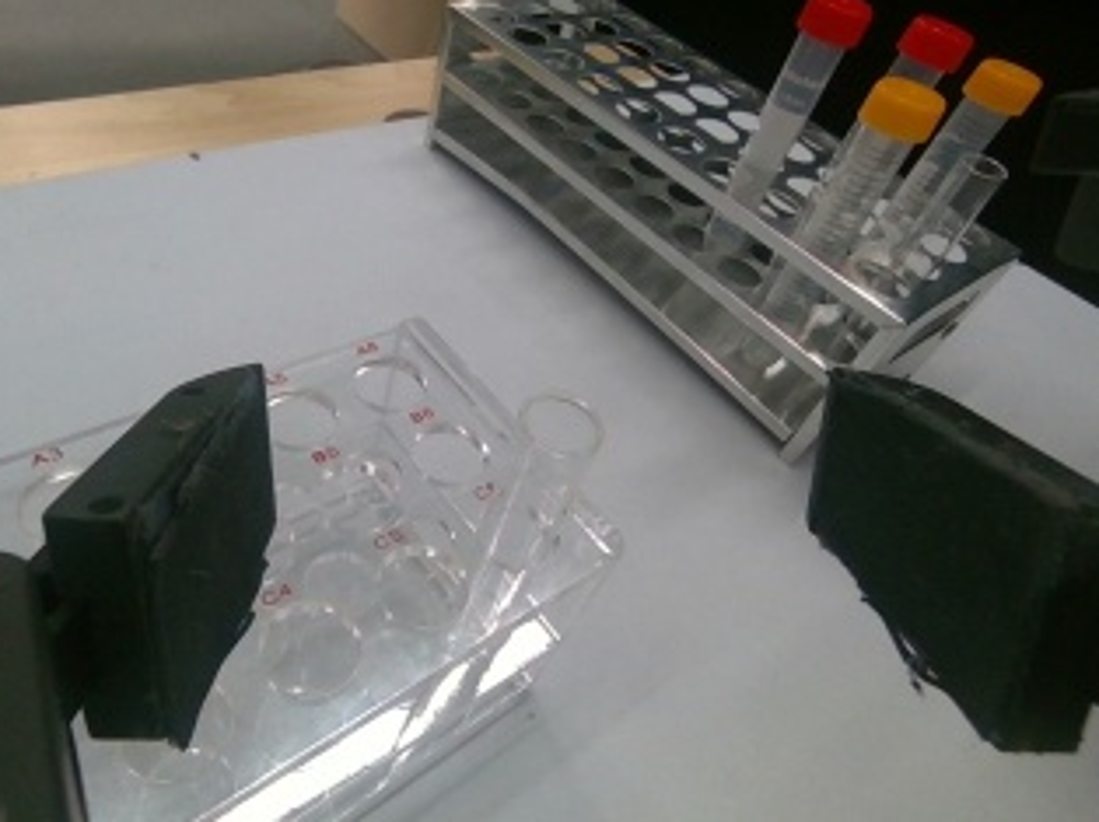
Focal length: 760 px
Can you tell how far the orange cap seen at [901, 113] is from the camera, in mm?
around 221 mm
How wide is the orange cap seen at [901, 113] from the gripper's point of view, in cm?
around 2.1 cm
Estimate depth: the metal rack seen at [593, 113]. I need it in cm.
around 30.7 cm
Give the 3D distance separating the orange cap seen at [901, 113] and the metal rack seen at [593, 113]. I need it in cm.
around 11.9 cm
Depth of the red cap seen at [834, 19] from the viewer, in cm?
around 24.8 cm
